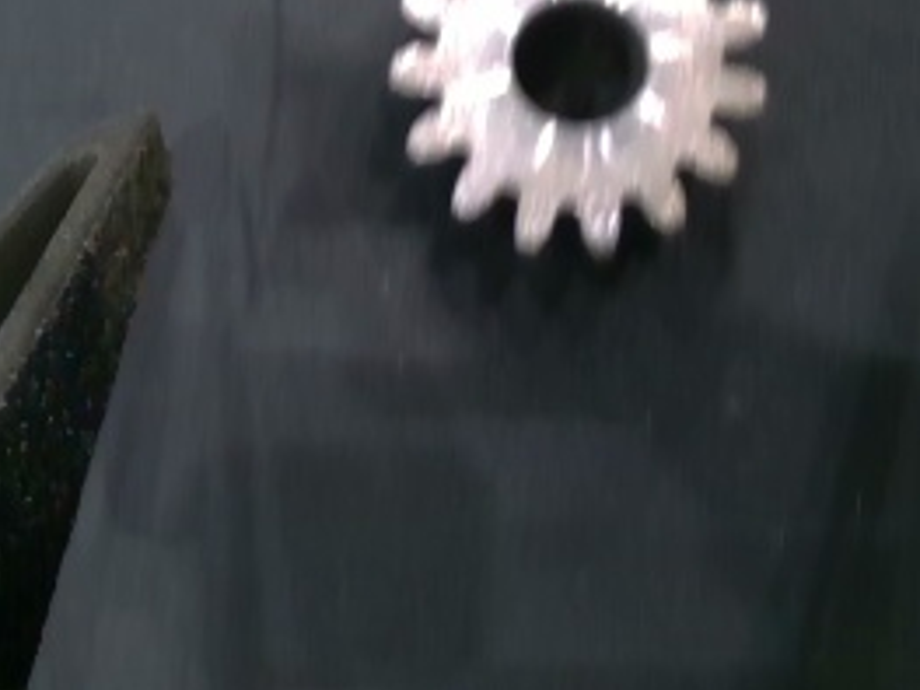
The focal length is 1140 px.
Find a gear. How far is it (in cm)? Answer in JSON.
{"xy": [578, 61], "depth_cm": 13.9}
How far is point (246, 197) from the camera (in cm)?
15.5
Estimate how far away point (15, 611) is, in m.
0.088
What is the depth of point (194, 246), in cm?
15.6
